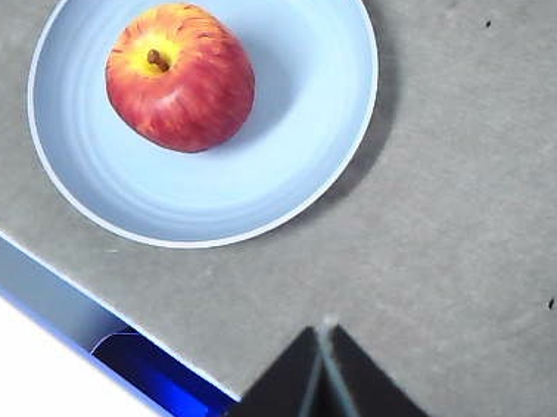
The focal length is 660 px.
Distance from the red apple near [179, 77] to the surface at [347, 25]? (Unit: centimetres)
10.7 centimetres.
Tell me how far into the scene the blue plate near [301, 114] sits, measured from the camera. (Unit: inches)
14.9 inches.
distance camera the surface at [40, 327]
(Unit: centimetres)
37.4 centimetres.
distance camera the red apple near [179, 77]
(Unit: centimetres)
32.8 centimetres.
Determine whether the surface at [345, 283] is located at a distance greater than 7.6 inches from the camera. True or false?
True.
